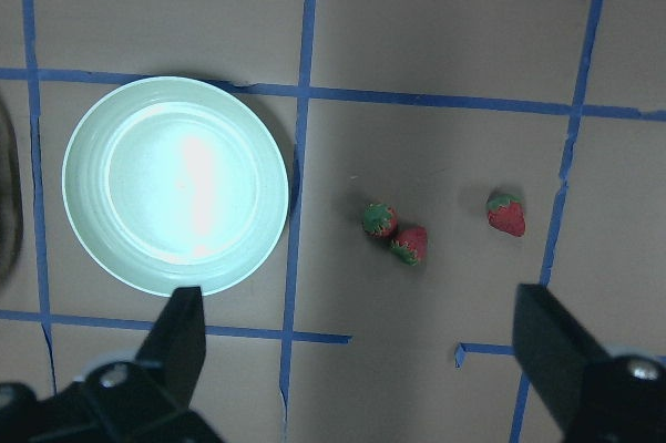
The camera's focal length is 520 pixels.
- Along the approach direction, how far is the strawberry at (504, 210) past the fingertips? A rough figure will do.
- 28 cm
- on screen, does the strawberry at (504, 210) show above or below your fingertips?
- above
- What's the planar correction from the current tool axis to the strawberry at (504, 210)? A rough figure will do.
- 14 cm right, 5 cm down
